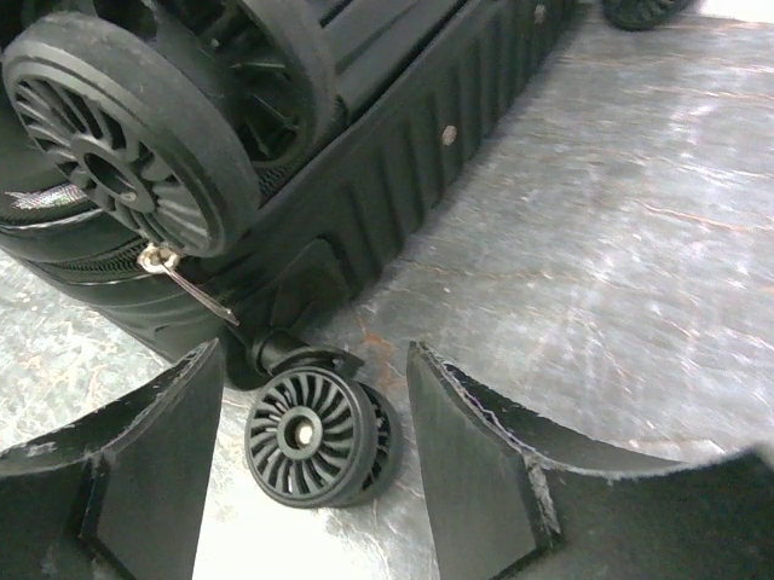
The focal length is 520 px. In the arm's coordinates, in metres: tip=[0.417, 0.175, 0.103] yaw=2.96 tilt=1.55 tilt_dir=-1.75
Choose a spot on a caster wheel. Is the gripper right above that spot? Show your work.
Caster wheel: pixel (312, 434)
Spot straight below the gripper: (313, 350)
Offset right in the image ≈ -0.016 m
Offset up in the image ≈ -0.003 m
Image right, in the arm's axes = (cos(yaw), sin(yaw)) = (cos(2.96), sin(2.96)) = (-0.984, 0.181)
Image up, in the arm's axes = (-sin(yaw), cos(yaw)) = (-0.181, -0.984)
Move = offset right × image right + offset up × image up = -0.016 × (-0.984, 0.181) + (-0.003) × (-0.181, -0.984) = (0.016, 0.000) m
New position = tip + move = (0.417, 0.175) + (0.016, 0.000) = (0.433, 0.175) m
Length of the move = √(0.016² + 0.000²) = 0.016 m
Lined up (within 0.02 m)? 0.016 < 0.02, so yes
